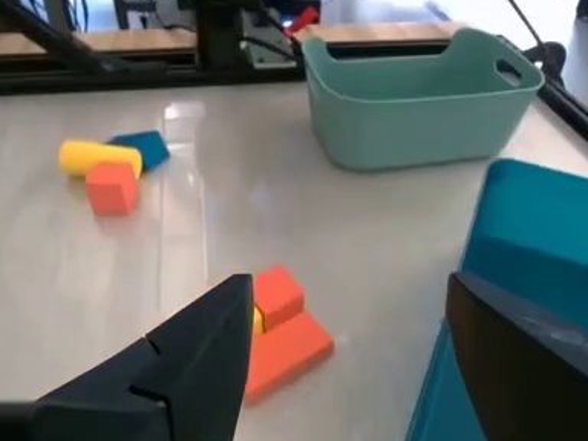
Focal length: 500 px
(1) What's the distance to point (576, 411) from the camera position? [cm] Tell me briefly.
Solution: Looks like 6.4 cm.
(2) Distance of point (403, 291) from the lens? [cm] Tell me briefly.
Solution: 34.3 cm from the camera.
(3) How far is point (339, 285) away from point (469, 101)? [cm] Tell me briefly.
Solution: roughly 18.5 cm
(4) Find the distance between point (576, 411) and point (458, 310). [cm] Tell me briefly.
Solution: Straight line: 3.8 cm.
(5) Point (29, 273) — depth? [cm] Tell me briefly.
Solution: Roughly 35.3 cm.
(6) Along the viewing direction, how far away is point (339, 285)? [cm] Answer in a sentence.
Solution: Point (339, 285) sits about 34.6 cm away.
